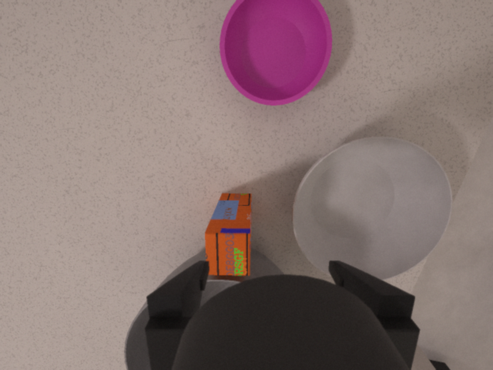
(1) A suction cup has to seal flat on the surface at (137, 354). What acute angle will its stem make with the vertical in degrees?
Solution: 86
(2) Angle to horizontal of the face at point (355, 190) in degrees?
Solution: 0
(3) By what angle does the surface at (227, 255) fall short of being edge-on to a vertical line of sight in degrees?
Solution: 90
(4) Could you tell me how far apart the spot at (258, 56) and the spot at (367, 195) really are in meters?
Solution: 0.190
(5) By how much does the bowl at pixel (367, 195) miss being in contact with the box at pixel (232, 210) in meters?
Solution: 0.040
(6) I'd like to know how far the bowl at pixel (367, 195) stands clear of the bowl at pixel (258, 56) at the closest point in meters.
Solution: 0.056
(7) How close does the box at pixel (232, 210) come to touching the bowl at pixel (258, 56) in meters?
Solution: 0.097
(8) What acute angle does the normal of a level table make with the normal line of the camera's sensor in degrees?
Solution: 15
